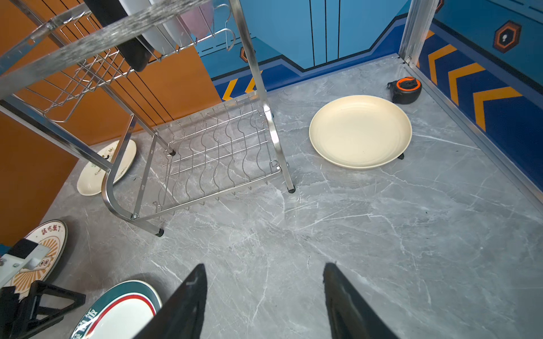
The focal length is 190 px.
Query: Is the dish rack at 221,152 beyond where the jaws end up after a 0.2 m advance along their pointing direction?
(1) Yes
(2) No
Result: (1)
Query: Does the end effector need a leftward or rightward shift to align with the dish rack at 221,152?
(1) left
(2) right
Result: (1)
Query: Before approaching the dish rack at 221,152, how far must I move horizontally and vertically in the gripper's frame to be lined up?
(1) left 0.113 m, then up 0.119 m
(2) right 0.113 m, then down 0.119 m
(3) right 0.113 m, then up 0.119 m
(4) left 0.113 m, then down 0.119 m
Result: (4)
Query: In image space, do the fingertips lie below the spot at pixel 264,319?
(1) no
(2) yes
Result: (1)
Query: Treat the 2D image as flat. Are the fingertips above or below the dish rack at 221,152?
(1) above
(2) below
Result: (2)
